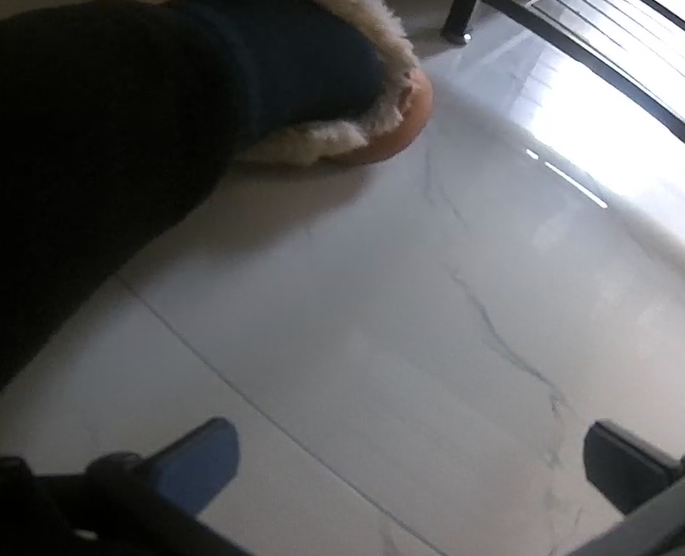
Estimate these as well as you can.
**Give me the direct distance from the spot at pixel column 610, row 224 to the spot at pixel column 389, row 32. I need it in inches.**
8.0 in

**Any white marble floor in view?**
Yes

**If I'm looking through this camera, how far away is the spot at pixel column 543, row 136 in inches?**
15.2 in

